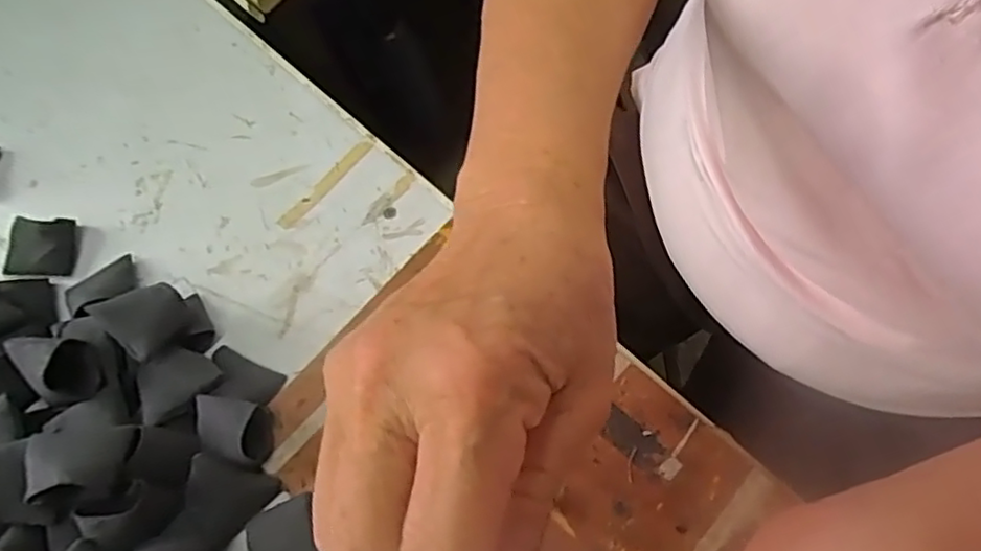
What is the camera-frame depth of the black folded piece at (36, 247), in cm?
40.1
